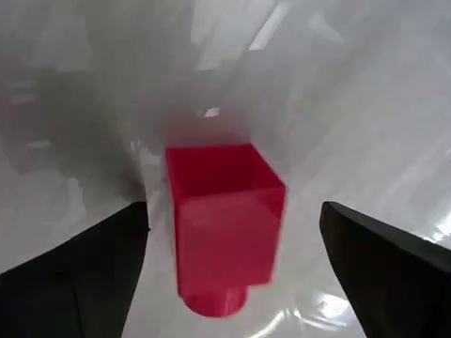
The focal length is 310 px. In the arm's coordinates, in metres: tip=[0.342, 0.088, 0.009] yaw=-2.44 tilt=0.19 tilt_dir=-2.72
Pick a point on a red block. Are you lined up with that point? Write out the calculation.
Red block: pixel (220, 221)
Where the gripper would land: (235, 221)
Error right in the image ≈ -0.010 m
Error up in the image ≈ 0.012 m
Image right, in the arm's axes = (cos(yaw), sin(yaw)) = (cos(-2.44), sin(-2.44)) = (-0.764, -0.645)
Image up, in the arm's axes = (-sin(yaw), cos(yaw)) = (0.645, -0.764)
Move = error right · image right + error up · image up = -0.010 · (-0.764, -0.645) + 0.012 · (0.645, -0.764) = (0.015, -0.003) m
Target = tip + move = (0.342, 0.088) + (0.015, -0.003) = (0.357, 0.085) m
Length of the move = √(0.015² + (-0.003)²) = 0.015 m
Lined up (within 0.02 m)? 0.015 < 0.02, so yes
